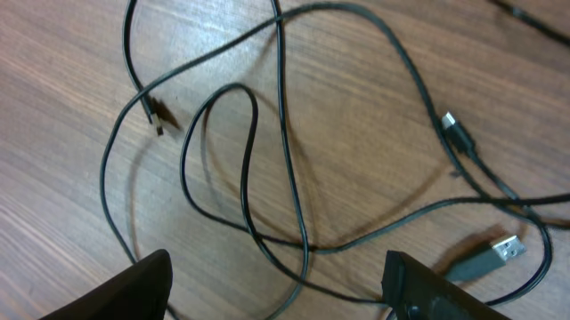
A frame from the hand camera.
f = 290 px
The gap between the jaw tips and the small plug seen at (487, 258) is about five inches.
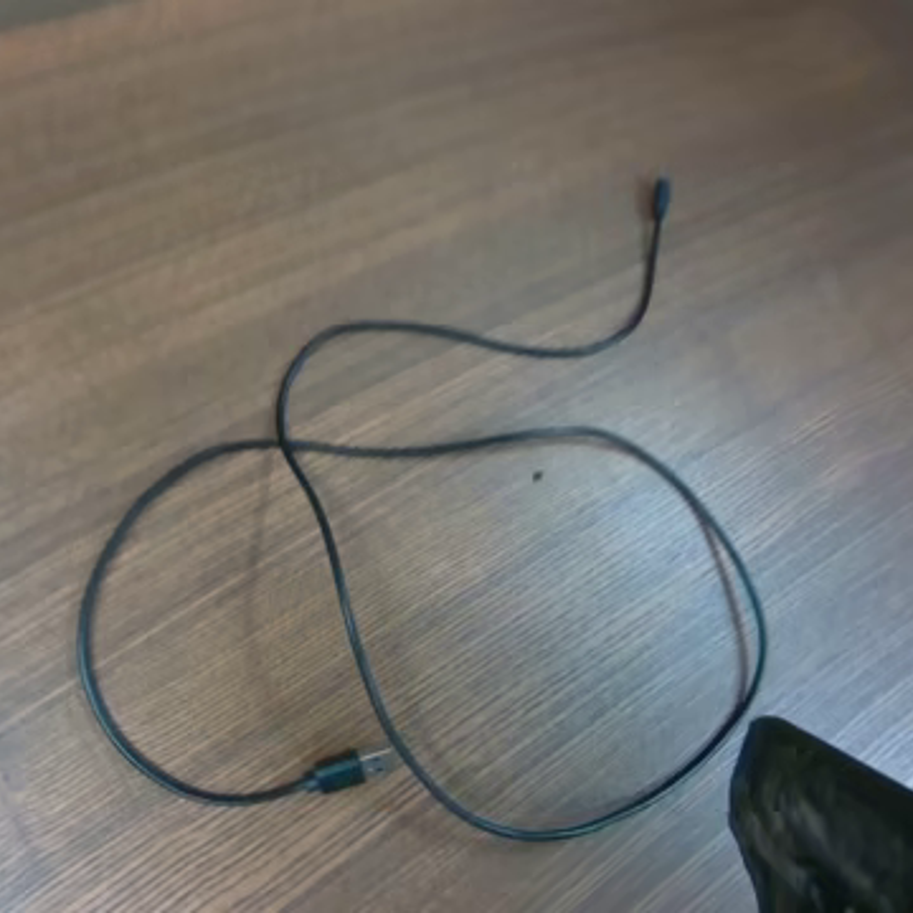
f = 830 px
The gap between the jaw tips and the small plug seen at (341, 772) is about nine inches.
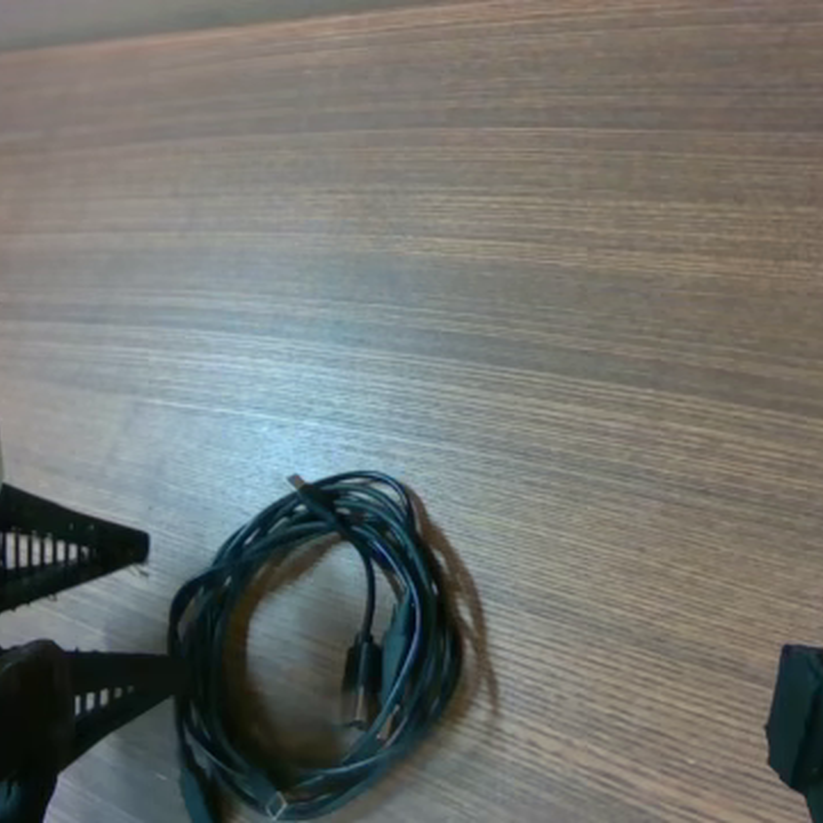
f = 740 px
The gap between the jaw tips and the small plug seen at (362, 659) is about eight inches.
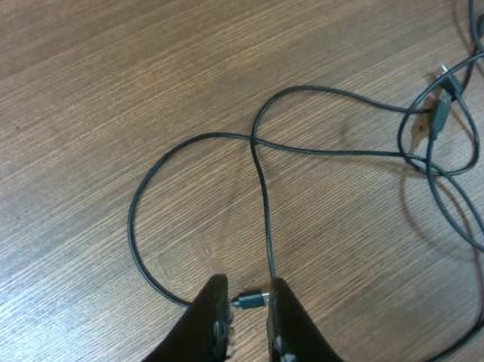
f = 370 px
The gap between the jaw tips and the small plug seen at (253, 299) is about seven inches.
